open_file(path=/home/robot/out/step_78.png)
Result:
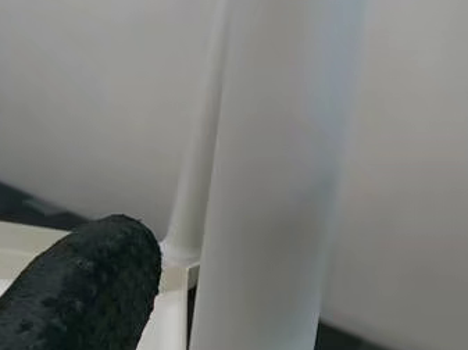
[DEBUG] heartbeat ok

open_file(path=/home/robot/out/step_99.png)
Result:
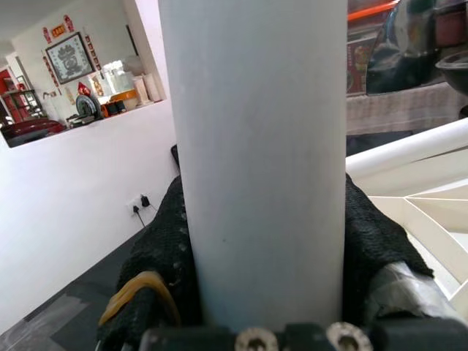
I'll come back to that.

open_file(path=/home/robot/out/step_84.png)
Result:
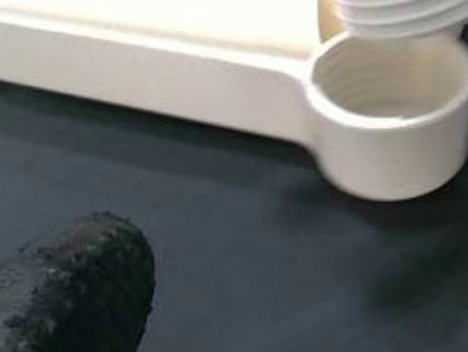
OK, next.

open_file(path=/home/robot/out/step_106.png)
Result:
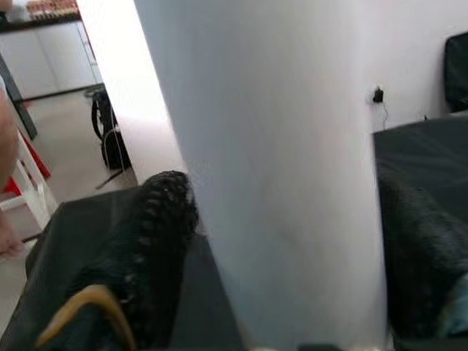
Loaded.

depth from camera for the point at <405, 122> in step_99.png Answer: 902mm
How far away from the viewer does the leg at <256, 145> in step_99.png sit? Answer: 55mm
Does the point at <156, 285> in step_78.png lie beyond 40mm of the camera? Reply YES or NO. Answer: YES
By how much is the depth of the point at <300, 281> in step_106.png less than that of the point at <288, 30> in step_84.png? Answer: 174mm
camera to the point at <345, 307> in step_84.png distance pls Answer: 183mm
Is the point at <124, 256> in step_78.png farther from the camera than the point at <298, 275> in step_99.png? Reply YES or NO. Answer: YES
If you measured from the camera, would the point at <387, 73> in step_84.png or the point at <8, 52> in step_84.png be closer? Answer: the point at <387, 73> in step_84.png
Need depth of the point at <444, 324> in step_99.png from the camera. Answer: 61mm
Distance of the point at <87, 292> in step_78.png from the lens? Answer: 74mm
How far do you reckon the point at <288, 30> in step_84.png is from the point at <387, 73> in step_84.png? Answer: 38mm
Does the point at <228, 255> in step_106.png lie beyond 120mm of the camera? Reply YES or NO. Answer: NO
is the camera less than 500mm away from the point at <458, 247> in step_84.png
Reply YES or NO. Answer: YES
